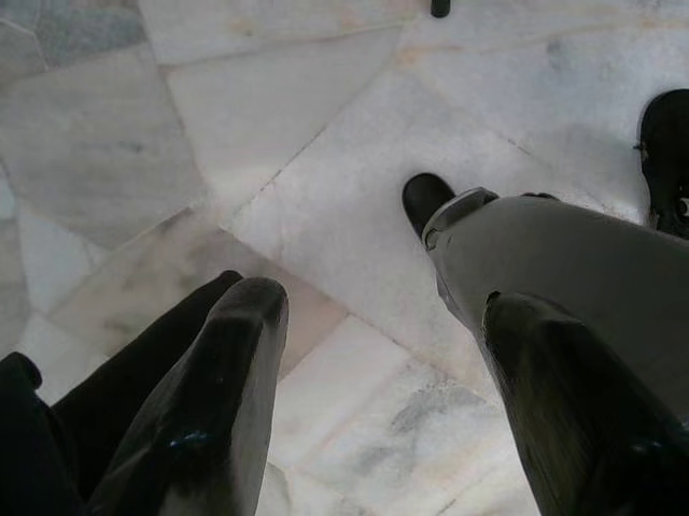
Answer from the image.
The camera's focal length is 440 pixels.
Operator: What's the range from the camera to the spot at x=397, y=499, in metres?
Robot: 0.724 metres.
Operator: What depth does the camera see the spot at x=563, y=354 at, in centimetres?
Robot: 7.1 centimetres.
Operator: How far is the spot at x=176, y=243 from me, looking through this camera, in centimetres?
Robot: 67.7 centimetres.
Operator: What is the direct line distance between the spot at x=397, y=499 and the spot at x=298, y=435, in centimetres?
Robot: 19.5 centimetres.
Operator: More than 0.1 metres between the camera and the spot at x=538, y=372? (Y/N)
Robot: N.
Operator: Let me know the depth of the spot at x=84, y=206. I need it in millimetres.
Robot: 684 millimetres.
